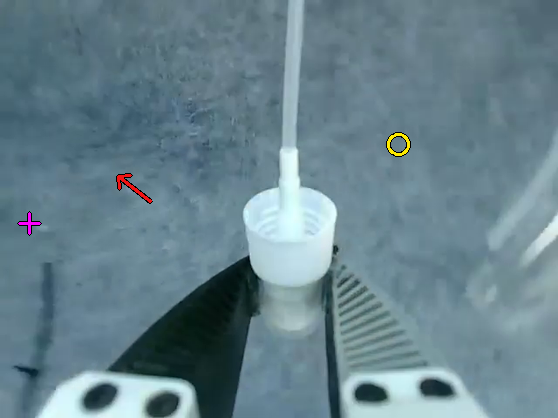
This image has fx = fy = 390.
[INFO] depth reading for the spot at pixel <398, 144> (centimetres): 16
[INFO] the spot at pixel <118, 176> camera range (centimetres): 18
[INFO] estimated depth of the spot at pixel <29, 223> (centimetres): 19
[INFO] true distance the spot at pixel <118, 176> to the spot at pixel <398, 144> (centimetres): 12
